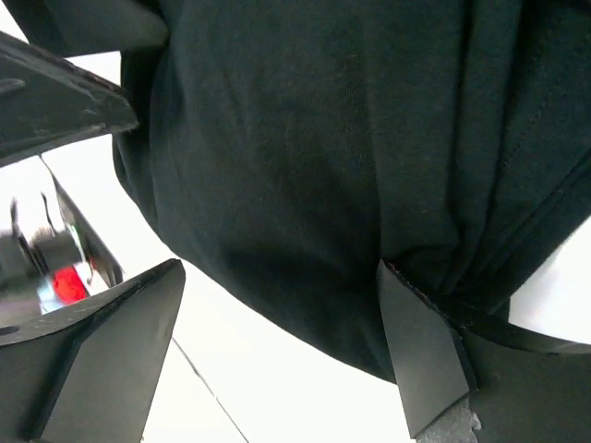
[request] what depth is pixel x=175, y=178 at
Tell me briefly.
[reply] Seen from the camera, pixel x=175, y=178 lies at a depth of 19.9cm.
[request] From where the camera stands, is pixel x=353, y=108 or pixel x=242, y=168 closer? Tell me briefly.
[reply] Depth-wise, of pixel x=353, y=108 and pixel x=242, y=168, the nearer is pixel x=353, y=108.
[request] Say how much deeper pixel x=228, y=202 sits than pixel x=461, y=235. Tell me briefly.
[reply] Depth-wise, pixel x=228, y=202 exceeds pixel x=461, y=235 by 5.0cm.
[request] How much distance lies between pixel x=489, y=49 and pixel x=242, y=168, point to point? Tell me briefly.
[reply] Pixel x=242, y=168 lies at a distance from pixel x=489, y=49 of about 10.2cm.
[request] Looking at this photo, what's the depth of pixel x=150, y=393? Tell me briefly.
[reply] Relative to the camera, pixel x=150, y=393 sits at a depth of 11.6cm.
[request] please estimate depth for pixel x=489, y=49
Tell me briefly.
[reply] From the lens, pixel x=489, y=49 is about 9.9cm away.
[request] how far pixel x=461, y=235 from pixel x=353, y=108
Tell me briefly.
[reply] The distance of pixel x=461, y=235 from pixel x=353, y=108 is about 5.7cm.
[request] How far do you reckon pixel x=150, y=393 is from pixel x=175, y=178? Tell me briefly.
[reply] In the real scene, pixel x=150, y=393 and pixel x=175, y=178 are separated by 11.7cm, point to point.
